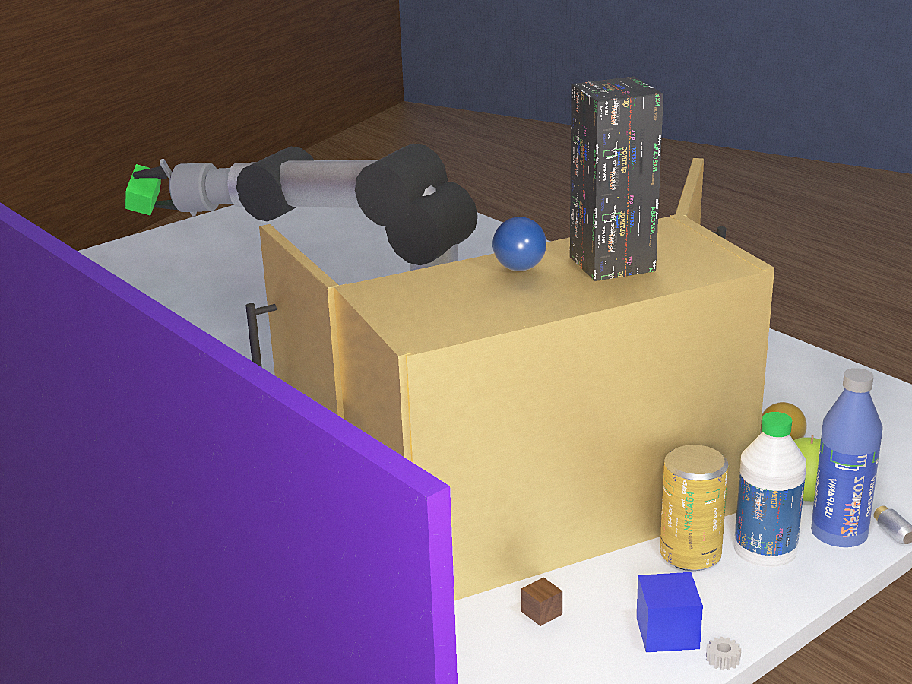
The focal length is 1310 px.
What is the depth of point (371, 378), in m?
1.31
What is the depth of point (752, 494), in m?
1.37
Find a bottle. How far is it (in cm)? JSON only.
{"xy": [770, 495], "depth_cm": 135.9}
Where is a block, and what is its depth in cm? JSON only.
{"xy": [669, 612], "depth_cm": 126.2}
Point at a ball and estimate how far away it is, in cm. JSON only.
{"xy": [519, 244], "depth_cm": 134.6}
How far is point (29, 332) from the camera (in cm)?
139.2
